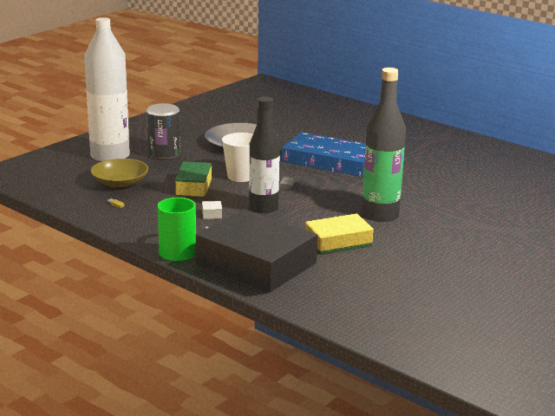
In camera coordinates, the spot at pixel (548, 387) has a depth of 1.52 m.
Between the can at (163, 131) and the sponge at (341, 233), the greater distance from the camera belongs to the can.
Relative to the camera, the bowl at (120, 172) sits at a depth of 2.21 m.
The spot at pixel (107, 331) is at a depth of 3.22 m.
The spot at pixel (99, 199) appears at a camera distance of 2.10 m.
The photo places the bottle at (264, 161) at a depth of 2.01 m.
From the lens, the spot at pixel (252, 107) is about 2.63 m away.
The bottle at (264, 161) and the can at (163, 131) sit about 0.35 m from each other.
